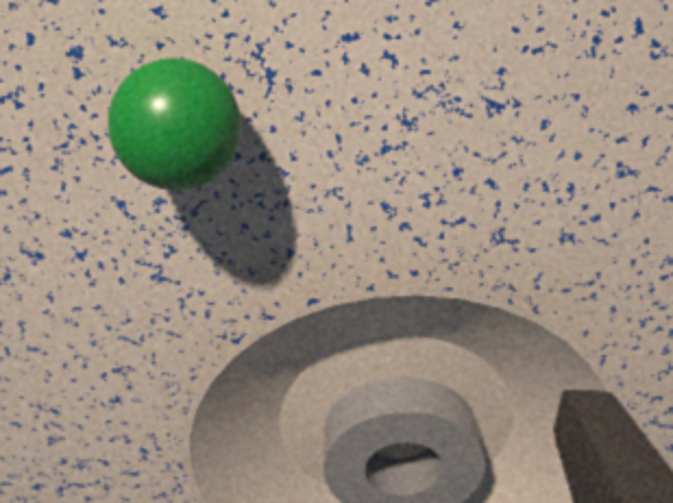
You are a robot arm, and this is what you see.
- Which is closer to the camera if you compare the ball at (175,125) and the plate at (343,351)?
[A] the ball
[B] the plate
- [A] the ball
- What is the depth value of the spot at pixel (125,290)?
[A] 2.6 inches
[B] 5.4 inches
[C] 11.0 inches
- [C] 11.0 inches
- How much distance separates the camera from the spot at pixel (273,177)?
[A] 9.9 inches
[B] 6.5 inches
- [A] 9.9 inches
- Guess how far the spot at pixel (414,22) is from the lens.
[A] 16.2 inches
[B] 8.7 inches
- [B] 8.7 inches
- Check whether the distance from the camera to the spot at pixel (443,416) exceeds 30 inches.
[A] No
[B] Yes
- [A] No
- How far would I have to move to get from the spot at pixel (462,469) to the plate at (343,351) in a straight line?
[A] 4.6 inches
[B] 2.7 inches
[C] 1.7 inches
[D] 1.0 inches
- [B] 2.7 inches
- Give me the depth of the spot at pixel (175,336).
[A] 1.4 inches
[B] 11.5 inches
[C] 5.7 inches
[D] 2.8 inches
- [B] 11.5 inches
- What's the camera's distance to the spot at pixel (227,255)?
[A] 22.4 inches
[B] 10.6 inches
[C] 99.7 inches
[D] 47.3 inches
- [B] 10.6 inches
